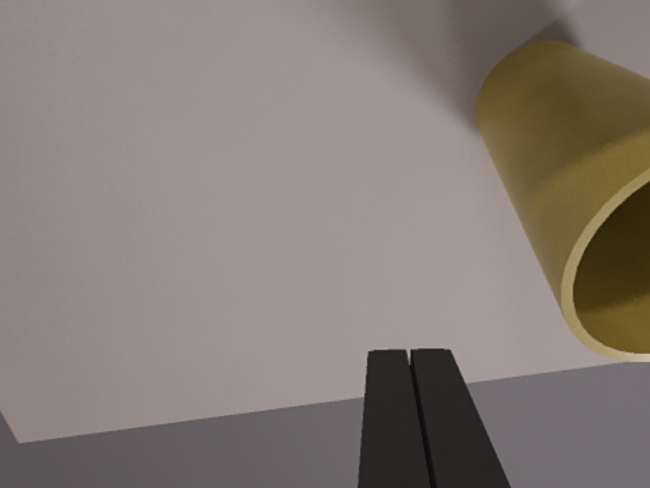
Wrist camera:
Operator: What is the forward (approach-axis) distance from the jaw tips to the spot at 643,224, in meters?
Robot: Roughly 0.094 m ahead of the tips.
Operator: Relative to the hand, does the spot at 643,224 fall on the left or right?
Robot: That's right.
